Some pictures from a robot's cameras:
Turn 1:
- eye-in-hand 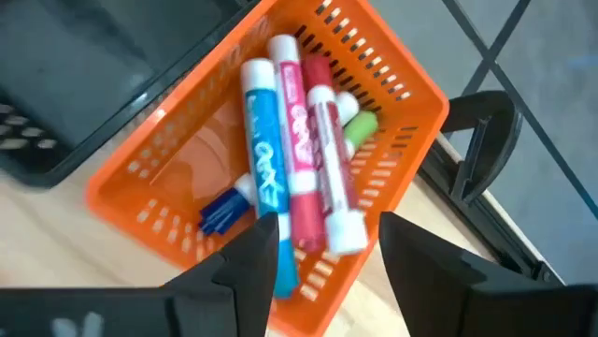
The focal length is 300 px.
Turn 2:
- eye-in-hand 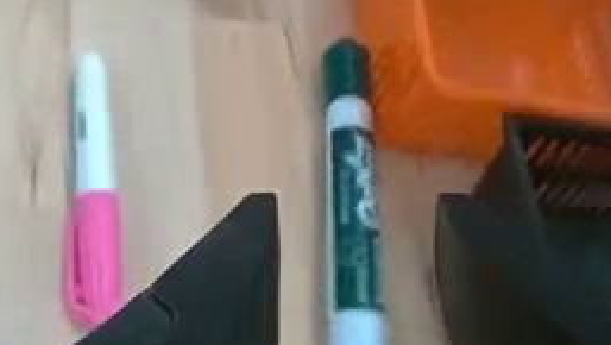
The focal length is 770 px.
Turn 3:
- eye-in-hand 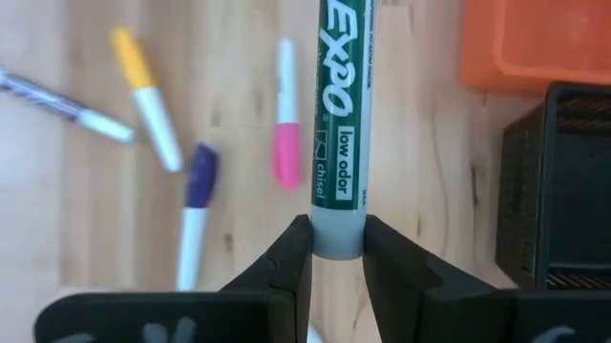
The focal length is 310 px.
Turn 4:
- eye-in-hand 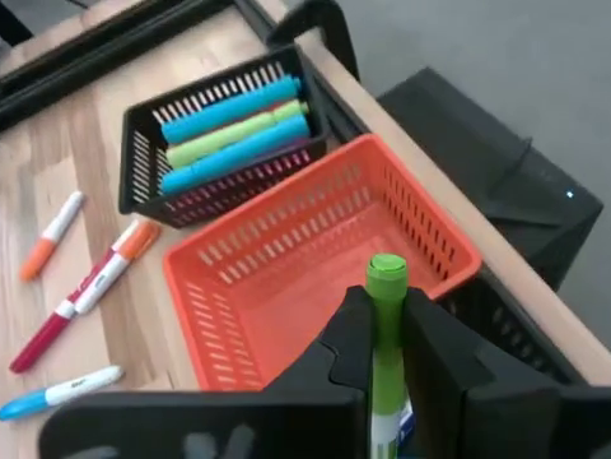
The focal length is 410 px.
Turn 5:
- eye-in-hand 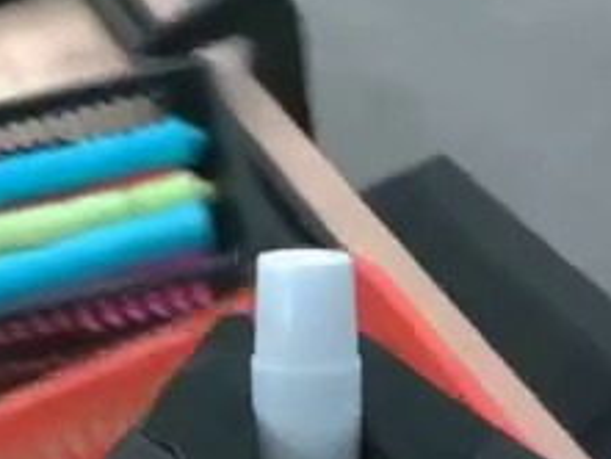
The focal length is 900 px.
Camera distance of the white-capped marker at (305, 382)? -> Roughly 8.0 cm.
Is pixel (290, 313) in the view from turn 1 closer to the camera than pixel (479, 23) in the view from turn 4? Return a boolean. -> True
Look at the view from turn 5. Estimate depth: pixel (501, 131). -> Roughly 172.7 cm.
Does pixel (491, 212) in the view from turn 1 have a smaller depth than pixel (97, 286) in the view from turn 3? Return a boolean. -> False
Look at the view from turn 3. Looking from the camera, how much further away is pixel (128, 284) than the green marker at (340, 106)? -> Roughly 9.7 cm.
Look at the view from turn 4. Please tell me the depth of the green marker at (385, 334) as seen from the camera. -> Roughly 9.7 cm.
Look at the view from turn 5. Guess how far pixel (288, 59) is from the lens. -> Roughly 42.4 cm.
